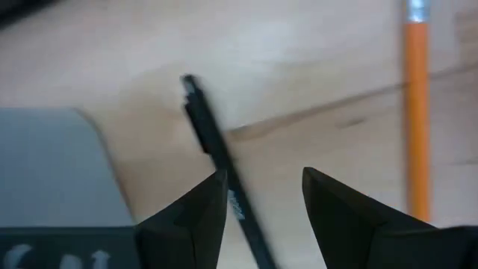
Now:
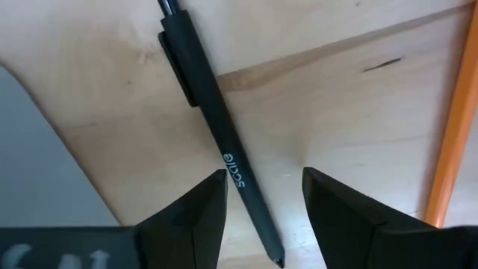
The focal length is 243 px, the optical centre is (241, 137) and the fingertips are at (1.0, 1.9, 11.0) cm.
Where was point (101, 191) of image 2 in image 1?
[132, 210]
